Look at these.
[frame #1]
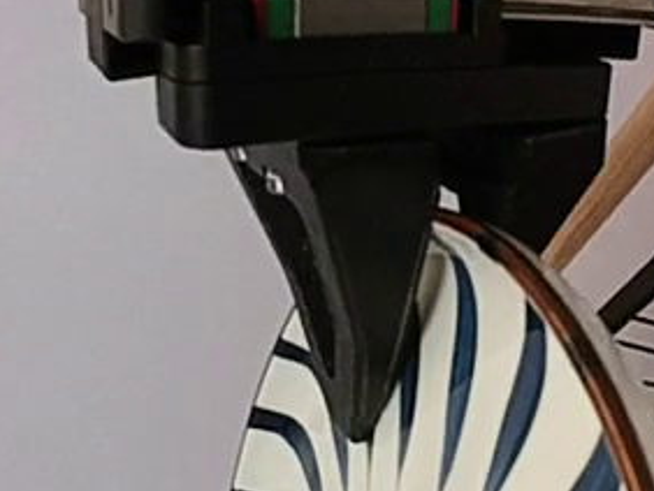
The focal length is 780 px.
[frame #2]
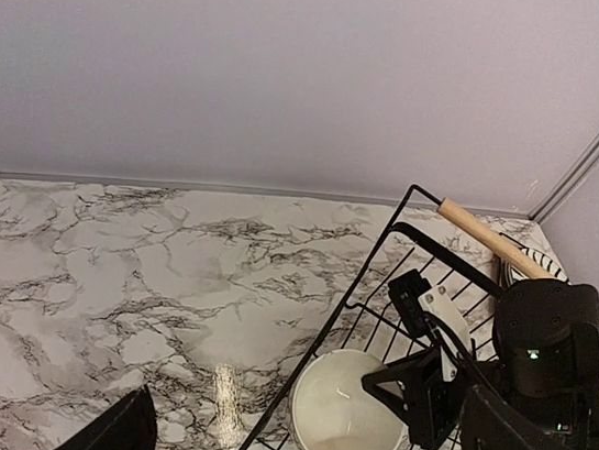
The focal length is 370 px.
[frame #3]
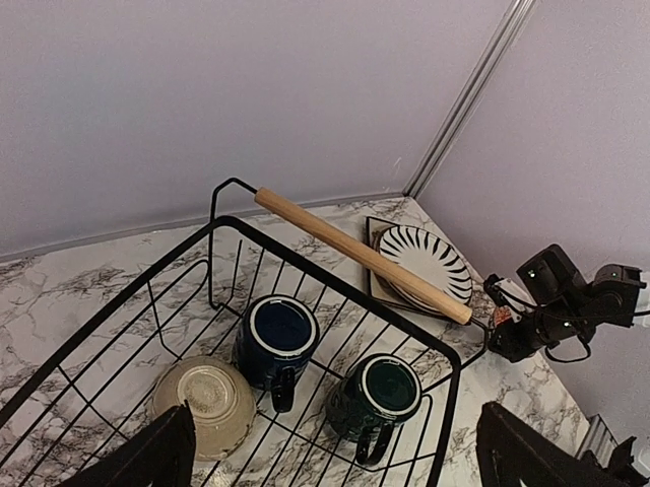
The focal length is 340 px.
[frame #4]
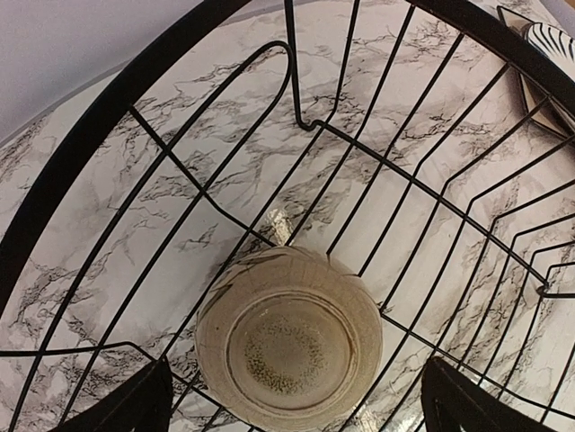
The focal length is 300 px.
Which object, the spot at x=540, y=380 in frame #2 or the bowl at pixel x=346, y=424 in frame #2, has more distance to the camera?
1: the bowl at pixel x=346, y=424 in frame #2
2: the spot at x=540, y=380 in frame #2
1
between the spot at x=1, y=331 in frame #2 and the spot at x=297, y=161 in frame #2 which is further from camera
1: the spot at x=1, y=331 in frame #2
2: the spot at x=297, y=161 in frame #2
2
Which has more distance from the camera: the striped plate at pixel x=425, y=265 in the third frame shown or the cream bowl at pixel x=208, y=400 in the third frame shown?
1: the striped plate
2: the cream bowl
1
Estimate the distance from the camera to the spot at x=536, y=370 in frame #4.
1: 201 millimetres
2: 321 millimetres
1
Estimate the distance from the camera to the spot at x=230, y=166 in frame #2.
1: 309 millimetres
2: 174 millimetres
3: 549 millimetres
3
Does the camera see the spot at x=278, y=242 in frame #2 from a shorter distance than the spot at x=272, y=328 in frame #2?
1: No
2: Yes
1
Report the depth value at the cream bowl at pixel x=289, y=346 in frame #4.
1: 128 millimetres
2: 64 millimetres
1
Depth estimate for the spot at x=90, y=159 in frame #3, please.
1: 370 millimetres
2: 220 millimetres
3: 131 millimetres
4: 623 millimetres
1
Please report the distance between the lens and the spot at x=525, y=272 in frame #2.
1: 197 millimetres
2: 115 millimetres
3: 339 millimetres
3
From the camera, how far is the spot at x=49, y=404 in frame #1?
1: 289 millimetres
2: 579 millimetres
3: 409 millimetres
2
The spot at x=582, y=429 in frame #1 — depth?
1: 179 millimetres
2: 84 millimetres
2
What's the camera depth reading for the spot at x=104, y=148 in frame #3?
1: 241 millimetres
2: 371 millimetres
2
